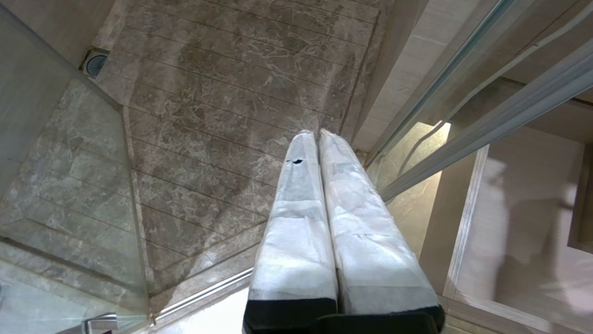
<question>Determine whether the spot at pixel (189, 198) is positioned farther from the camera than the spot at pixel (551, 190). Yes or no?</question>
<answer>Yes.</answer>
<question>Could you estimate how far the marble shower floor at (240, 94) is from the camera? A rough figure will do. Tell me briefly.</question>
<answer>993 mm from the camera.</answer>
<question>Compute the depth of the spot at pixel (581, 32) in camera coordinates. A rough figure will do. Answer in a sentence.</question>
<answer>The spot at pixel (581, 32) sits about 459 mm away.</answer>
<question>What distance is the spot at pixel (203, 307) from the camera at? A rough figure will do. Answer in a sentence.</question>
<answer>It's about 869 mm away.</answer>
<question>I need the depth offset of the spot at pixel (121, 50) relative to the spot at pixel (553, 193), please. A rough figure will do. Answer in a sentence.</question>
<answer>My estimate is 282 mm.</answer>
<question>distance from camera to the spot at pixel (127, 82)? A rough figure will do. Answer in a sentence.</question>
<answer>It's about 987 mm away.</answer>
